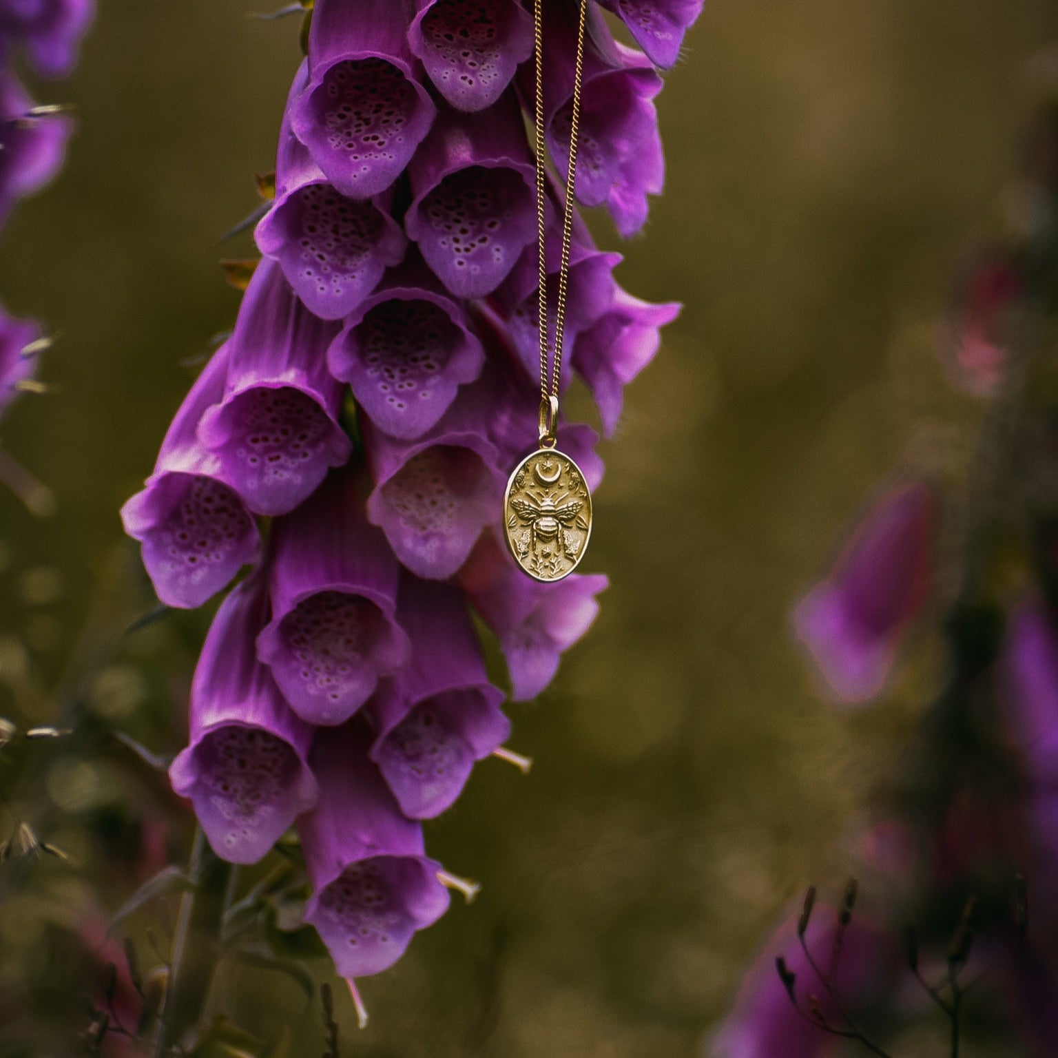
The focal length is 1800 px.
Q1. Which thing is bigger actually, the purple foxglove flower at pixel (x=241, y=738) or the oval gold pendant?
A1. purple foxglove flower

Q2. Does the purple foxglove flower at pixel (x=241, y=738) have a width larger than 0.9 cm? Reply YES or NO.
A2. YES

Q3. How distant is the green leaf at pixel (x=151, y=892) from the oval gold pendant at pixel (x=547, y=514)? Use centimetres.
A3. 8.8

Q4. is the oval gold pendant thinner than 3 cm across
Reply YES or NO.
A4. YES

